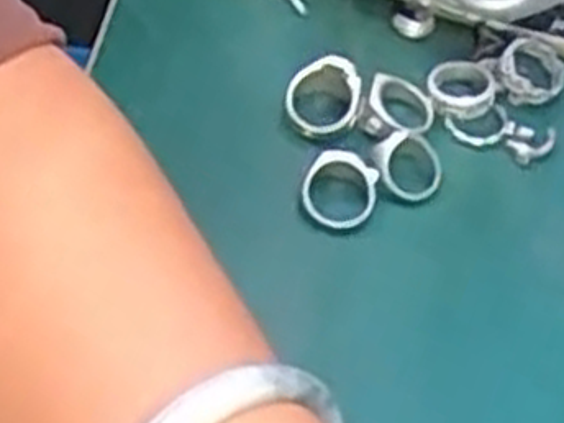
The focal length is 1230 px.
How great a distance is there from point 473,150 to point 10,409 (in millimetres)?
187

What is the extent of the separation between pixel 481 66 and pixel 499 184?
4.6 cm

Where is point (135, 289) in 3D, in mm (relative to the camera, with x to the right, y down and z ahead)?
(-33, 17, 283)

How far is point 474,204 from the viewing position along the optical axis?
0.400m

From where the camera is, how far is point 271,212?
0.388 meters

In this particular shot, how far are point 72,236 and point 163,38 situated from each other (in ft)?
0.517

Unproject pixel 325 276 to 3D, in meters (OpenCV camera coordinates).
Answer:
(0.013, 0.019, 0.376)

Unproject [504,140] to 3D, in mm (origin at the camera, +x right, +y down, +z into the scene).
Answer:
(75, -24, 413)

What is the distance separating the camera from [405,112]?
41.1 centimetres

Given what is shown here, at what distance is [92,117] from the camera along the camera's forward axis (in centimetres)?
31.8

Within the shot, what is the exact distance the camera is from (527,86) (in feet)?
1.395

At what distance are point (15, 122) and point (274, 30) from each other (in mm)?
153

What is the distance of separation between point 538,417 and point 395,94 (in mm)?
117

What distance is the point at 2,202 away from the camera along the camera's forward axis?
286mm

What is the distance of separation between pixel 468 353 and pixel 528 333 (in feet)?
0.067

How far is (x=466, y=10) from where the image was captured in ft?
1.404

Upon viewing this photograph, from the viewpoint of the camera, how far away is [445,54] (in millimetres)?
437

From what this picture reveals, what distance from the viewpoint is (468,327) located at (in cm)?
37.0
